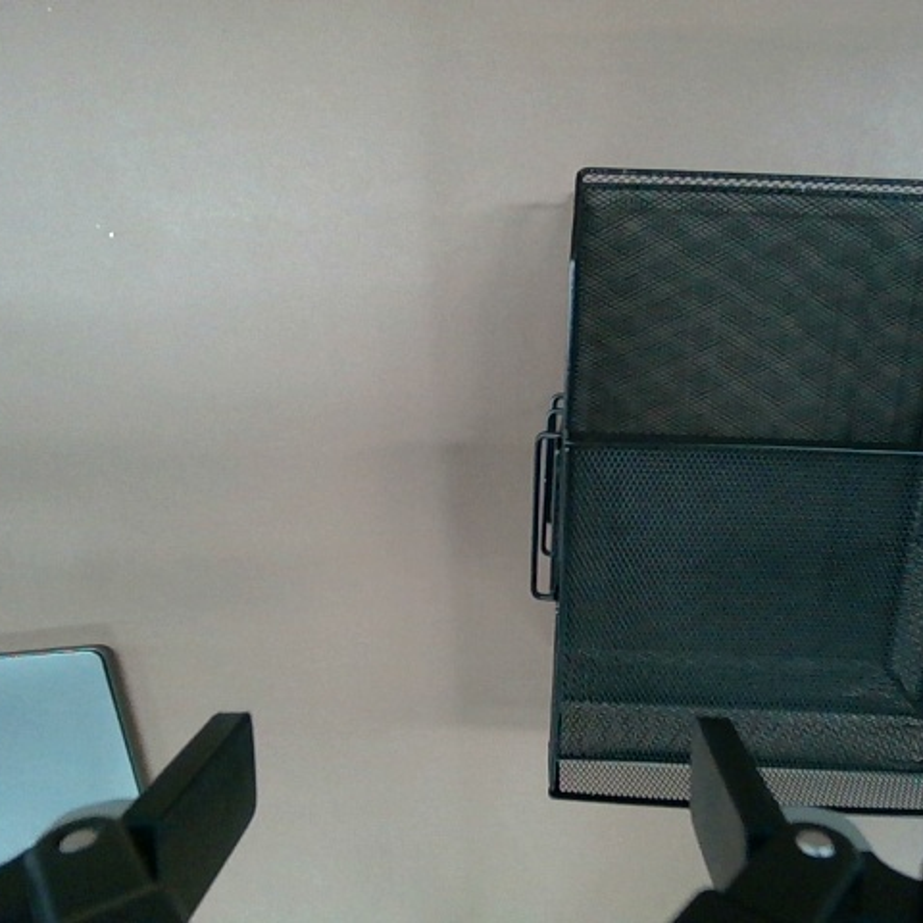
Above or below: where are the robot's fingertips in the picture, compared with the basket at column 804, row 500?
below
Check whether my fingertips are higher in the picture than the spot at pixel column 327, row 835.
yes
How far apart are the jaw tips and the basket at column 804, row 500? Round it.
40 cm
